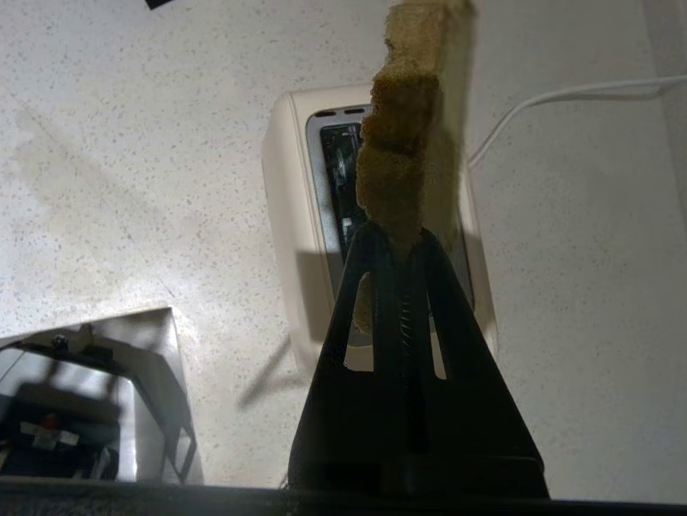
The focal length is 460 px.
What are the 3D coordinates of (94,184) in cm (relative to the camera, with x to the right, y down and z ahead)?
(-22.0, -6.5, 41.3)

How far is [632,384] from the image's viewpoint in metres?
0.526

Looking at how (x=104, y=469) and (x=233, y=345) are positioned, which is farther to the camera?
(x=104, y=469)

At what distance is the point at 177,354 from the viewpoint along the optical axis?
0.422m

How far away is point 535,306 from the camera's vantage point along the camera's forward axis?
1.656 feet

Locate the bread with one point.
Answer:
(404, 144)

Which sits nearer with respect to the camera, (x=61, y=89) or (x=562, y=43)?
(x=61, y=89)

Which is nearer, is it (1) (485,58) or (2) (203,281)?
(2) (203,281)

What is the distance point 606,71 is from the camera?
1.777 ft

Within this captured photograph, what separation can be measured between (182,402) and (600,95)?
22.19 inches

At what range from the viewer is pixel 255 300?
43.9 cm

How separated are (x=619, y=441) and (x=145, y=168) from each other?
1.901ft

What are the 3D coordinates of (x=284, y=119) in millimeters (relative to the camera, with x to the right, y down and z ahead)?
(-36, -86, 289)

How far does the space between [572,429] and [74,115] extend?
592mm

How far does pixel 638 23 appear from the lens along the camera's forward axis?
0.558 meters

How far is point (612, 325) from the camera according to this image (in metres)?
0.525

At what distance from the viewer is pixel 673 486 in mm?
530

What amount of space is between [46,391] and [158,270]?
71.9 centimetres
